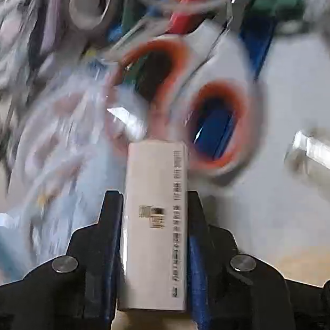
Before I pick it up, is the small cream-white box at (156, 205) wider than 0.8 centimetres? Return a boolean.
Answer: true
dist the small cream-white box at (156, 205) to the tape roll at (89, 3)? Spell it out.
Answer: eleven centimetres
